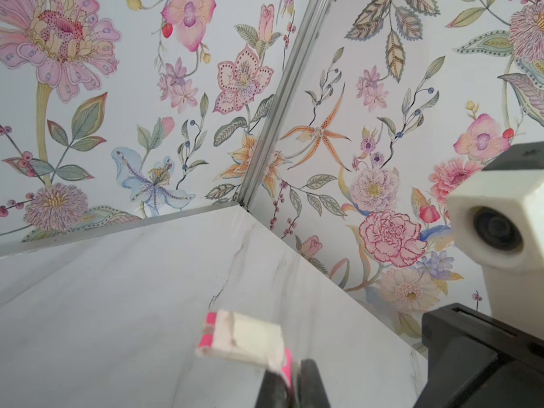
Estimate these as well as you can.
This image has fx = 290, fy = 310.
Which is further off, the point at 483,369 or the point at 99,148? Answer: point at 99,148
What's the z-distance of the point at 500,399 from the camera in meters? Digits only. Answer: 0.097
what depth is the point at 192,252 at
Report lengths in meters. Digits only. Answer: 0.610
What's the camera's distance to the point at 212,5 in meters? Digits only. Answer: 0.559
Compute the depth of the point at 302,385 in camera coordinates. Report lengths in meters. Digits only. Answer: 0.078
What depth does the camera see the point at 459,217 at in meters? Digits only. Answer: 0.110
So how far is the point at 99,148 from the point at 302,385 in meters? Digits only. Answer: 0.571
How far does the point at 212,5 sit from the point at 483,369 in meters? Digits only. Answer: 0.631
